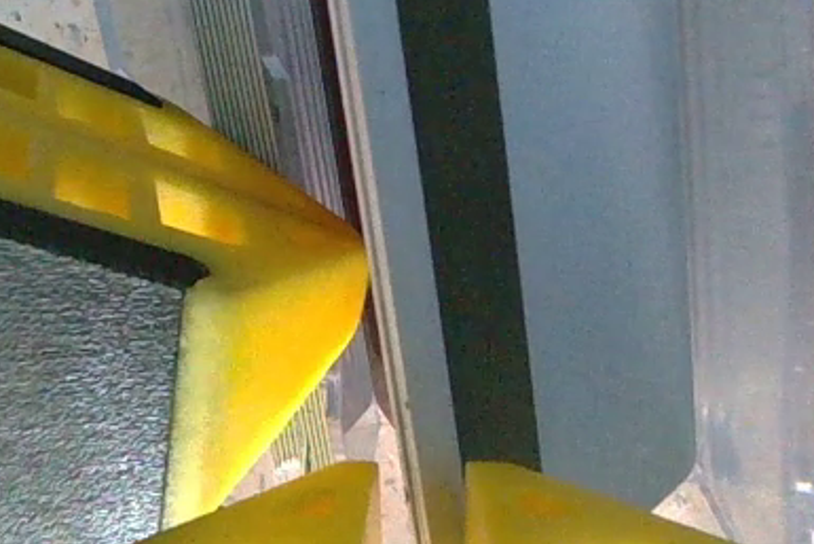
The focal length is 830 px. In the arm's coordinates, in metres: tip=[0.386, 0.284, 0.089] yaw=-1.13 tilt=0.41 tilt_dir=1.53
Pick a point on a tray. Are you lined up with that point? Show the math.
Tray: pixel (757, 100)
Going straight down, the gripper lands at: (436, 475)
Error right in the picture ≈ 0.032 m
Error up in the picture ≈ 0.036 m
Picture right, in the arm's axes = (cos(yaw), sin(yaw)) = (cos(-1.13), sin(-1.13)) = (0.427, -0.904)
Picture up, in the arm's axes = (-sin(yaw), cos(yaw)) = (0.904, 0.427)
Move = error right * picture right + error up * picture up = 0.032 * (0.427, -0.904) + 0.036 * (0.904, 0.427) = (0.046, -0.014) m
New position = tip + move = (0.386, 0.284) + (0.046, -0.014) = (0.432, 0.270) m
Distance to move = sqrt(0.046^2 + (-0.014)^2) = 0.048 m
Lined up (within 0.02 m)? 0.048 >= 0.02, so no
